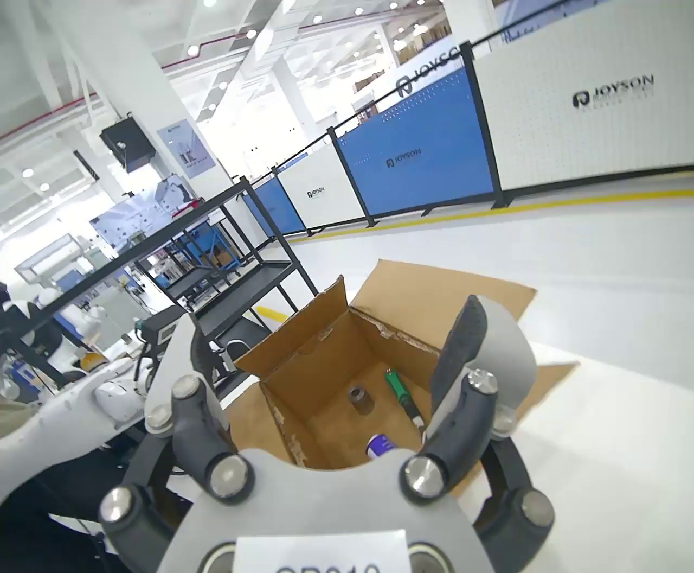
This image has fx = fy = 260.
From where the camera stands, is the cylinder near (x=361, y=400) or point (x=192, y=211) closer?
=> The cylinder near (x=361, y=400).
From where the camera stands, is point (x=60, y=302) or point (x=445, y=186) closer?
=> Point (x=60, y=302).
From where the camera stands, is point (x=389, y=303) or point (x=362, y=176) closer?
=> Point (x=389, y=303).
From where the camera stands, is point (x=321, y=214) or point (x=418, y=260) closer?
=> Point (x=418, y=260).
